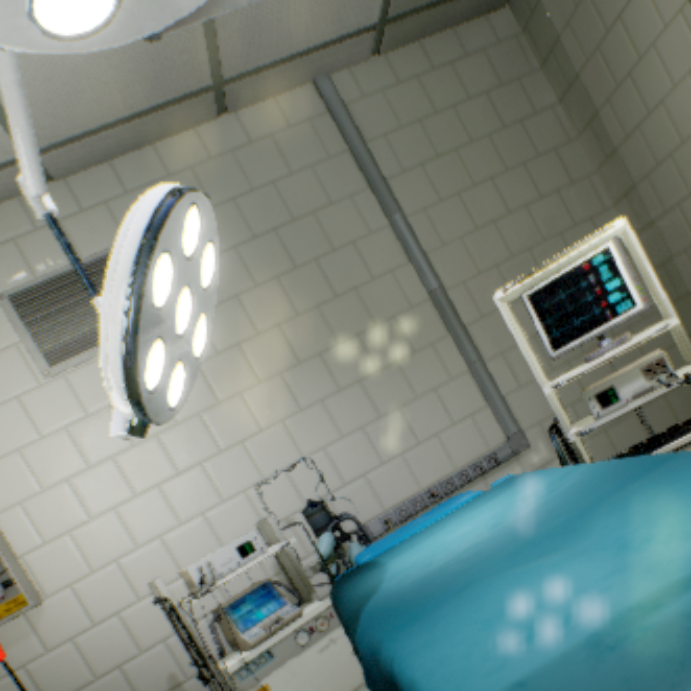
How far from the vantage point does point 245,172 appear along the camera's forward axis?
4222mm

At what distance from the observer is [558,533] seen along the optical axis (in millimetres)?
1205

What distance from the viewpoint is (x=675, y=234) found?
395cm

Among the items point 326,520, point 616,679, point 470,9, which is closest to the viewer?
point 616,679

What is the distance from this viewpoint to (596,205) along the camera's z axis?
441 centimetres

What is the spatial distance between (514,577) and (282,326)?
10.1ft

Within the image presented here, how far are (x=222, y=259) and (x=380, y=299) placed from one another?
92 cm

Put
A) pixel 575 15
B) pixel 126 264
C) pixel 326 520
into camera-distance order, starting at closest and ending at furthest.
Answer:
pixel 126 264
pixel 326 520
pixel 575 15

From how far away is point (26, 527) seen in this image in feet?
12.0

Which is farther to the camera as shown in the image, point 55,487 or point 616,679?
point 55,487

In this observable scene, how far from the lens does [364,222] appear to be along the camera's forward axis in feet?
13.9

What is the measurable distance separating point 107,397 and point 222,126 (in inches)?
66.4

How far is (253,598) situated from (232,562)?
8.8 inches

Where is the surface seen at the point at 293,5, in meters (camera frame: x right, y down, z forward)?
(-0.21, -1.61, 3.69)

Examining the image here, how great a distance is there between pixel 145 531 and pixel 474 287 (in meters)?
2.38

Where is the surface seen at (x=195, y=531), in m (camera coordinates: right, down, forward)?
(-0.81, 1.04, 3.72)

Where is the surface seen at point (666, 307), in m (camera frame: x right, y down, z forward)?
(1.26, -0.15, 2.50)

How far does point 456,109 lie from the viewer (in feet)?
14.6

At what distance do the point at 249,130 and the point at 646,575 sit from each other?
12.9 feet

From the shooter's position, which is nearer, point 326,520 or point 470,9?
point 326,520

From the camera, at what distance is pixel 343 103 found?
14.2 feet

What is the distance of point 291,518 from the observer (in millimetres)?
3779

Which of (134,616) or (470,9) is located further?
(470,9)
